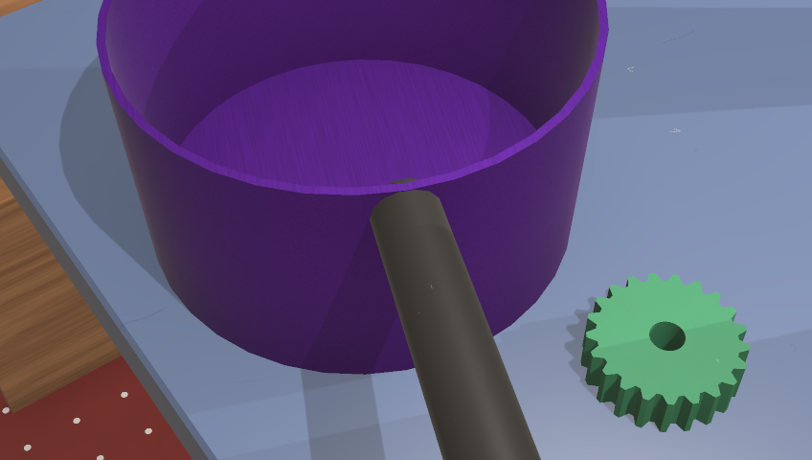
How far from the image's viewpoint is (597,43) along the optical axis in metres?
0.397

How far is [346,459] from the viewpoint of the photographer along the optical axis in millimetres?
396

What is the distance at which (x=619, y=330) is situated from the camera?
0.409m

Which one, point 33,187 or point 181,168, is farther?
point 33,187

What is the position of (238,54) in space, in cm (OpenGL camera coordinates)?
(-6.9, 7.3, -49.4)

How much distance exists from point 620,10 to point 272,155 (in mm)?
181

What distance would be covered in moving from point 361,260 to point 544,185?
0.064 meters

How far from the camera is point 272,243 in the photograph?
36.7cm

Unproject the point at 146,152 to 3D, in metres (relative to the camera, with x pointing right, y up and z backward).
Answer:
(-0.080, 0.024, -0.371)

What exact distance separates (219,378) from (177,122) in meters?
0.116

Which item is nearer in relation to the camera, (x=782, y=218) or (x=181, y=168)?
(x=181, y=168)

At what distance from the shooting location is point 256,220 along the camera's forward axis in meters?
0.361

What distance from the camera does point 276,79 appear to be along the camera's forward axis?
51.3 cm

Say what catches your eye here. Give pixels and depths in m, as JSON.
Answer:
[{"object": "gear", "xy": [674, 373], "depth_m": 0.397}]

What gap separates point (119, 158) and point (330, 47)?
10.1 centimetres

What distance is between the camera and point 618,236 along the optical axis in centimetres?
45.9

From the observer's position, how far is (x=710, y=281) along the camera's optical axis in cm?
44.4
